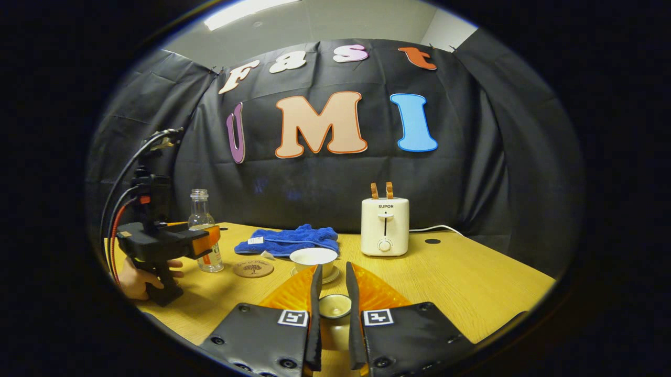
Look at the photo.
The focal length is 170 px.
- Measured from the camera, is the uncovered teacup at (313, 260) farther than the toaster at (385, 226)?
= No
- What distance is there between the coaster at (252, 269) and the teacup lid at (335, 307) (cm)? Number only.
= 30.2
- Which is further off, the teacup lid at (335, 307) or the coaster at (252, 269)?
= coaster
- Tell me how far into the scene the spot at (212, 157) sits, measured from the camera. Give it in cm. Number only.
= 75.3
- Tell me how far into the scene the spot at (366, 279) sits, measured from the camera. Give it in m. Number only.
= 0.107
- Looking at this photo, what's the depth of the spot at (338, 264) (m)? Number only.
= 0.374
